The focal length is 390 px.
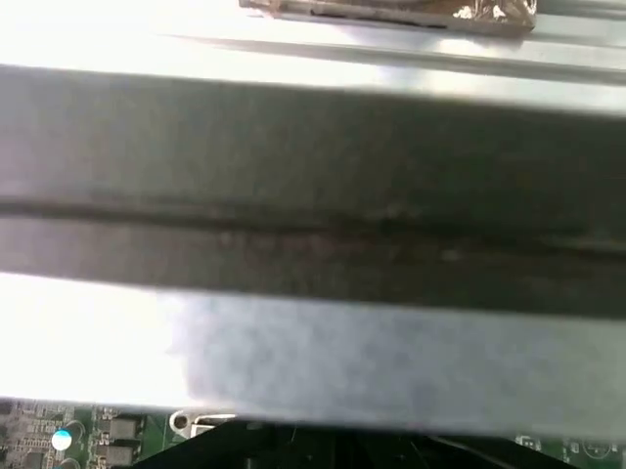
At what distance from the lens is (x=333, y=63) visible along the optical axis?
207mm

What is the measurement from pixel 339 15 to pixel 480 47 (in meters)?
0.08

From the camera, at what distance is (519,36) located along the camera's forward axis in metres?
0.21

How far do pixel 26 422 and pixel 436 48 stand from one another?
264mm

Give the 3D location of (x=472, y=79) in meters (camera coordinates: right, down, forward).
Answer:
(0.088, -0.086, 0.208)

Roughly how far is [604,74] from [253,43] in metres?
0.19

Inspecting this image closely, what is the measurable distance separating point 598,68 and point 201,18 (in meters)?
0.22

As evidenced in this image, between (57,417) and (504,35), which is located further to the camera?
(504,35)

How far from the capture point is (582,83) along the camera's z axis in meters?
0.21

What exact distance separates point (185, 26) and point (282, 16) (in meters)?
0.05

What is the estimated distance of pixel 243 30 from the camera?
0.21 m

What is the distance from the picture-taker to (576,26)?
0.21 meters

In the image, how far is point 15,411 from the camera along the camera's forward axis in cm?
16.0

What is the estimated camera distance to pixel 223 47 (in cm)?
20.8

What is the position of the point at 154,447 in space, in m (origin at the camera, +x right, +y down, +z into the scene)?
(-0.065, 0.087, 0.160)

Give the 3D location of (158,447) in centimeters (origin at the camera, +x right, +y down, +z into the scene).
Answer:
(-6.3, 8.7, 16.1)

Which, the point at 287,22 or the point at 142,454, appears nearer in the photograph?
the point at 142,454

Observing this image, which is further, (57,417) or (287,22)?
(287,22)

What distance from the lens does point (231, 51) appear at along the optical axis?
0.681 ft

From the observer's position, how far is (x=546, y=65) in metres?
0.21

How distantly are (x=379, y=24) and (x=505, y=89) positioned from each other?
7.7 cm
